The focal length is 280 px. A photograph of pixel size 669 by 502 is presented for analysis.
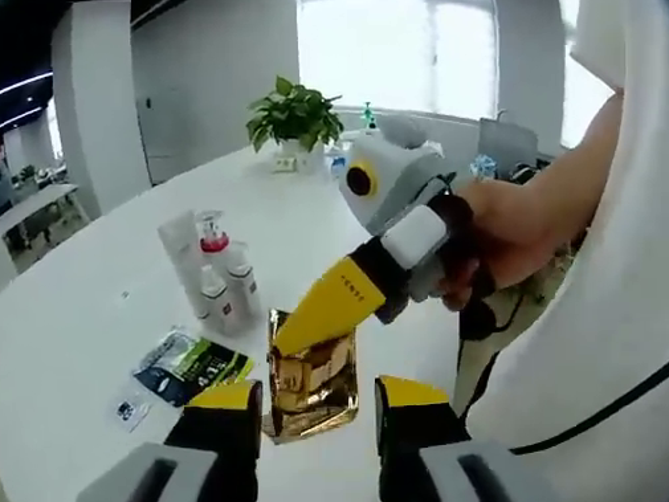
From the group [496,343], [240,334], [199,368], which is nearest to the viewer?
[199,368]

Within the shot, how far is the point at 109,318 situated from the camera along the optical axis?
37.2 centimetres

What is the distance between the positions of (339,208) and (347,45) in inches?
79.80

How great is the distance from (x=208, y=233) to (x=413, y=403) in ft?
1.067

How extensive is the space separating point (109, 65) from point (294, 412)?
9.790ft

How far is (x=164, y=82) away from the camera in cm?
234.9

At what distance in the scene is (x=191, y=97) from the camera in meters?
2.399

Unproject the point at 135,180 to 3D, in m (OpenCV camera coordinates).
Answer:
(-1.940, -0.704, 2.185)

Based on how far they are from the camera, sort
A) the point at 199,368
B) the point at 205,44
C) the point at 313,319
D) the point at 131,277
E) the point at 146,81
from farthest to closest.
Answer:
1. the point at 146,81
2. the point at 205,44
3. the point at 131,277
4. the point at 199,368
5. the point at 313,319

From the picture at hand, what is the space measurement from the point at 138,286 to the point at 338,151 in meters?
1.077

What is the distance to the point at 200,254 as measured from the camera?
0.330 metres

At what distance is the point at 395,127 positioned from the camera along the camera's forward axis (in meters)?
0.178

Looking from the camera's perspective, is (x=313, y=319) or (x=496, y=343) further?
(x=496, y=343)

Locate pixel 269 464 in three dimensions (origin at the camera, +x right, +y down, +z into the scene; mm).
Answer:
(-62, 219, 220)

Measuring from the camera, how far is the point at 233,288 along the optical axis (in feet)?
1.175

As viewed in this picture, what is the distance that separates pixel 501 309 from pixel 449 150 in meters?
1.359

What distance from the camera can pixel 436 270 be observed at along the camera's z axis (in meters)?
0.155

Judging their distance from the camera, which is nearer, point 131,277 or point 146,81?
point 131,277

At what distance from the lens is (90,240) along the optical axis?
623 millimetres

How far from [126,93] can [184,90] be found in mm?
727

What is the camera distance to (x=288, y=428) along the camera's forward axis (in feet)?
0.319

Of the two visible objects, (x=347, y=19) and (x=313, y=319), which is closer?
(x=313, y=319)

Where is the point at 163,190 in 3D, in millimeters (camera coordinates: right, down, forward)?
(-686, -250, 961)
